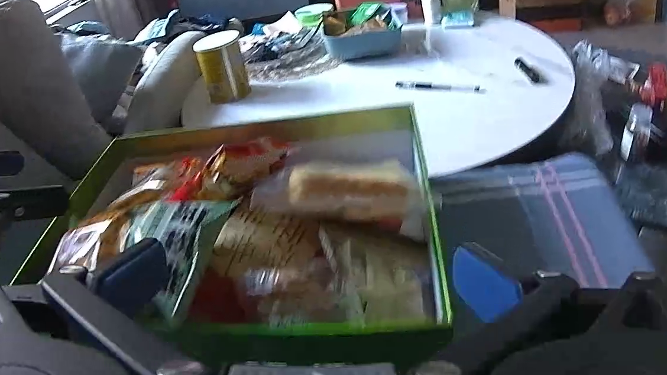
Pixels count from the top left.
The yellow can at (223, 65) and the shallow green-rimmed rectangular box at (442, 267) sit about 64.9 cm from each other.
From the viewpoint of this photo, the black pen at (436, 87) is 71.4 cm away.
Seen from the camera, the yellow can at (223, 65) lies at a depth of 78.3 cm.
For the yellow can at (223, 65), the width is 8.2 cm.
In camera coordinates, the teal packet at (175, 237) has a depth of 22.7 cm.
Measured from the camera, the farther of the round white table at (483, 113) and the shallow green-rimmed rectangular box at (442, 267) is the round white table.
